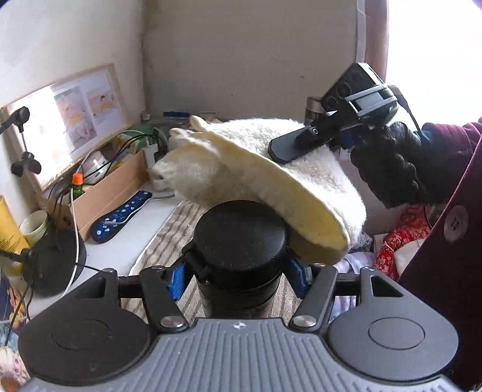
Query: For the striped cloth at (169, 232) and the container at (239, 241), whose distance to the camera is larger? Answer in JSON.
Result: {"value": "striped cloth"}
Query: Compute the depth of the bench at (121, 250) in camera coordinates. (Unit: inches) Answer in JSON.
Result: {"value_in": 15.0}
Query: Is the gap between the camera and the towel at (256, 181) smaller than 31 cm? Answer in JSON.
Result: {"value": true}
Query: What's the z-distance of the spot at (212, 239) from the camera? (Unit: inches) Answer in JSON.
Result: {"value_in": 4.5}
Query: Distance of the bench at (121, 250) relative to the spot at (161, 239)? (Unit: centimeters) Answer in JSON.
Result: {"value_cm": 8.4}
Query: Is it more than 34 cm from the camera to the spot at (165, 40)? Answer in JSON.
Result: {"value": true}
